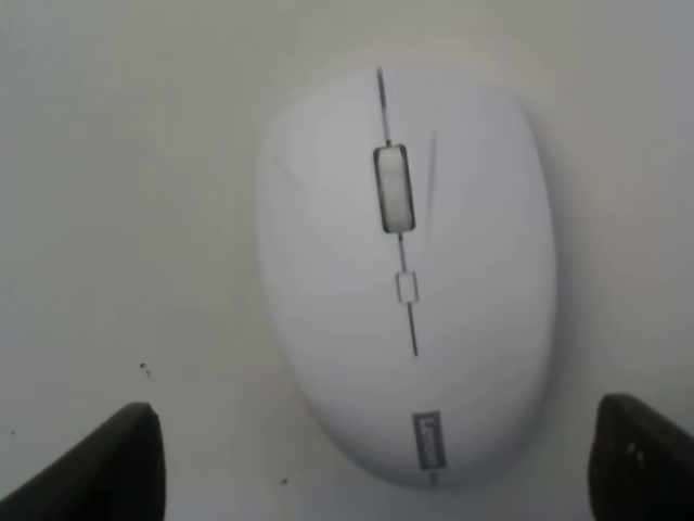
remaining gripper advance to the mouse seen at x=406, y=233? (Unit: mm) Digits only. 13
